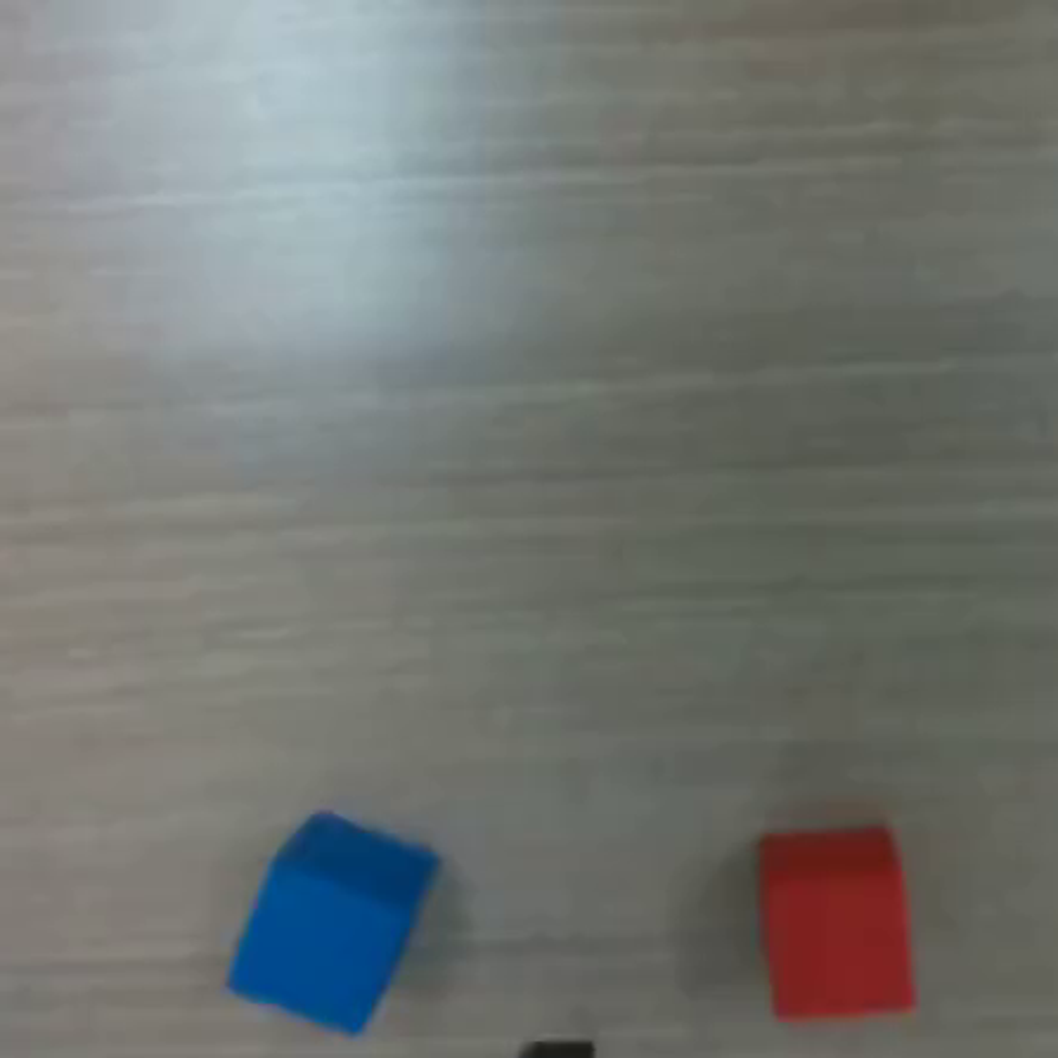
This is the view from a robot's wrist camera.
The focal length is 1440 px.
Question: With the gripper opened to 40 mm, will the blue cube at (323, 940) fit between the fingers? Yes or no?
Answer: Yes

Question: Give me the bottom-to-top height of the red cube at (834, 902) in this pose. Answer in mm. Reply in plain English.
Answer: As it sits, the red cube at (834, 902) is 26 mm tall.

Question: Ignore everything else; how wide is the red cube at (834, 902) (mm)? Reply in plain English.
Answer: A gripper closing on the red cube at (834, 902) needs an opening of about 25 mm.

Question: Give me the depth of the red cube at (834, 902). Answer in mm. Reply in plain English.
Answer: From the lens, the red cube at (834, 902) is about 251 mm away.

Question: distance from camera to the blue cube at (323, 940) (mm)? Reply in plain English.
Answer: The blue cube at (323, 940) has a depth from the camera of 250 mm.

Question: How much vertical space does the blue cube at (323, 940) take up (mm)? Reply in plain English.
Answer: In this pose, the height of the blue cube at (323, 940) is 28 mm.

